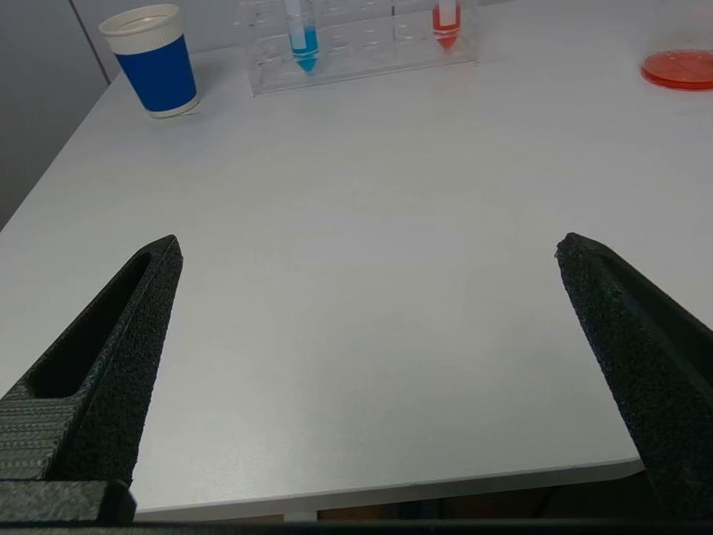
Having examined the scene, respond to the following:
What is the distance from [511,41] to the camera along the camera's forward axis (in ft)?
1.76

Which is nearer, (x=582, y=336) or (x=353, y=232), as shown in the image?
(x=582, y=336)

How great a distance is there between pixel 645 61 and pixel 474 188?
246 mm

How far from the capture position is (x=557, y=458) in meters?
0.21

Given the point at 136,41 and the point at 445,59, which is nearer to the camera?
the point at 136,41

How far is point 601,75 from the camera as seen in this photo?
455 mm

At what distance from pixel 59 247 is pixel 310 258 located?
0.20 m

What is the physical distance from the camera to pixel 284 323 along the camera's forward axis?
27.6 centimetres

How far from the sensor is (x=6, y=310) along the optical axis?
0.31 metres

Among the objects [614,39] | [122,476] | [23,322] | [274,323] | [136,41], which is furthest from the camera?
[614,39]

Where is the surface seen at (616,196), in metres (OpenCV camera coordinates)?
(0.173, -0.047, 0.326)

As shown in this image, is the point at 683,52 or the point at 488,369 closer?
the point at 488,369

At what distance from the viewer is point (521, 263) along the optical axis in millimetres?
290

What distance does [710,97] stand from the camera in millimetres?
405

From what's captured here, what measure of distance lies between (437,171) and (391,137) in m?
0.07

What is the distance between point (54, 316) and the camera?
30.3 centimetres

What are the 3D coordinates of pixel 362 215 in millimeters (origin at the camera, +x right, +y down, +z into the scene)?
(4, -37, 341)

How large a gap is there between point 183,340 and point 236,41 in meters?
0.52

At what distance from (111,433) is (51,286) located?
0.30 metres

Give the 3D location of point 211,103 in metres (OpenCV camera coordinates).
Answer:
(-0.161, -0.181, 0.520)

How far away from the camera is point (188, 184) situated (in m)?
0.40

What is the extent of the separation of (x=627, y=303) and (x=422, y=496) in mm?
150

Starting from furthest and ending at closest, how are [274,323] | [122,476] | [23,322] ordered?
[23,322]
[274,323]
[122,476]
